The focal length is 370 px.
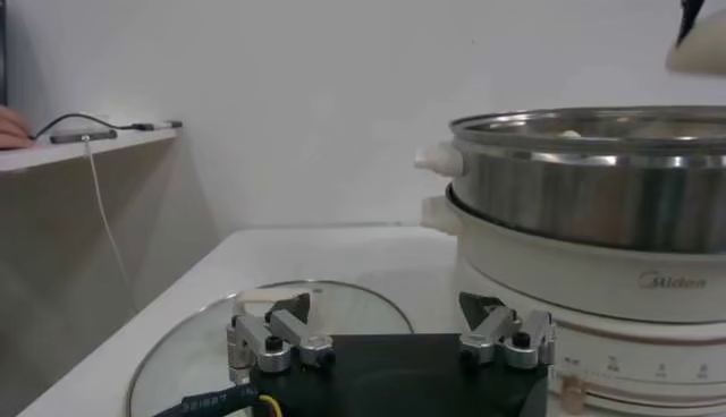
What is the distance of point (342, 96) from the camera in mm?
666

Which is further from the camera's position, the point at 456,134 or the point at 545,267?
the point at 456,134

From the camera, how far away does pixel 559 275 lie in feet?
0.915

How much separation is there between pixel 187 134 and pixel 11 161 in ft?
1.046

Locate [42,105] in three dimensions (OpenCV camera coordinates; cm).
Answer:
(-64.1, -21.0, 72.9)

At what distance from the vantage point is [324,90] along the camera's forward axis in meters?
0.666

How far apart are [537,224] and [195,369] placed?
0.347m

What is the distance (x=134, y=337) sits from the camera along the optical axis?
1.416 feet

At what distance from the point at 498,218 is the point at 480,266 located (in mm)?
61

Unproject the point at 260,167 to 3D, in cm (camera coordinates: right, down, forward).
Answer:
(-20.6, -8.7, 72.4)

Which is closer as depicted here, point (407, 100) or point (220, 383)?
point (220, 383)

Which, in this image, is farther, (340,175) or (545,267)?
(340,175)

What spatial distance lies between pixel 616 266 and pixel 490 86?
0.458 meters

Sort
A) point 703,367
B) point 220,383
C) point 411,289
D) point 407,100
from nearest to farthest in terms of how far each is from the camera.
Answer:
point 703,367
point 220,383
point 411,289
point 407,100

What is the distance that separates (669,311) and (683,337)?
0.022 meters

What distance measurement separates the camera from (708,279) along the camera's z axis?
240 mm

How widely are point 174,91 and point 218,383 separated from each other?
563mm

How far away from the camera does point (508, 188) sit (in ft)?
0.950

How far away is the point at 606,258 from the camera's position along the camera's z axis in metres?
0.254

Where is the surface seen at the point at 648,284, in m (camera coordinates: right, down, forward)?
(0.192, 0.050, 0.251)

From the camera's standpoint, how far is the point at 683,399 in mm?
267

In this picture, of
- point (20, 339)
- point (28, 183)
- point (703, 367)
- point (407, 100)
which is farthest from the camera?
point (20, 339)

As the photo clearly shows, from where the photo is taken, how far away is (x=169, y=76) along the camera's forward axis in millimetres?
687
